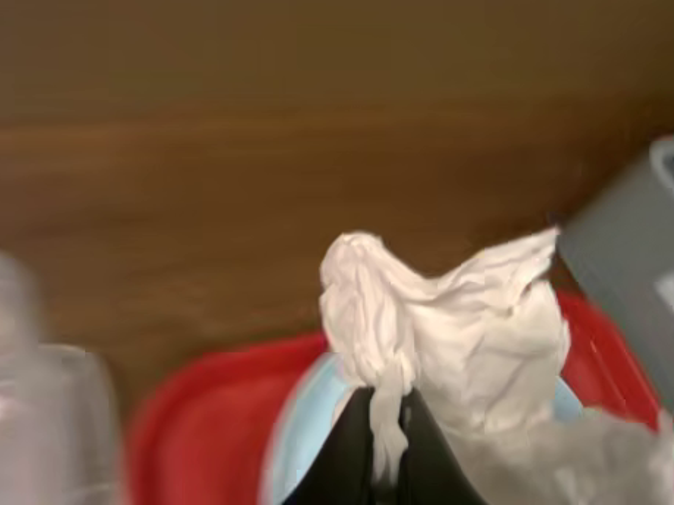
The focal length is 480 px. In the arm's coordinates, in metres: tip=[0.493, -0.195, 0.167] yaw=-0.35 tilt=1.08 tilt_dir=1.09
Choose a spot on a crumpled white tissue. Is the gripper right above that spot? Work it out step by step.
Crumpled white tissue: pixel (453, 345)
Where the gripper would land: (306, 504)
Gap right in the picture ≈ 0.025 m
Gap up in the picture ≈ 0.026 m
Picture right, in the arm's axes = (cos(yaw), sin(yaw)) = (cos(-0.35), sin(-0.35)) = (0.939, -0.343)
Picture up, in the arm's axes = (-sin(yaw), cos(yaw)) = (0.343, 0.939)
Move = gap right * picture right + gap up * picture up = 0.025 * (0.939, -0.343) + 0.026 * (0.343, 0.939) = (0.032, 0.016) m
Goal = tip + move = (0.493, -0.195) + (0.032, 0.016) = (0.525, -0.179) m
Length of the move = sqrt(0.032^2 + 0.016^2) = 0.036 m
Lined up (within 0.02 m)? 0.036 >= 0.02, so no
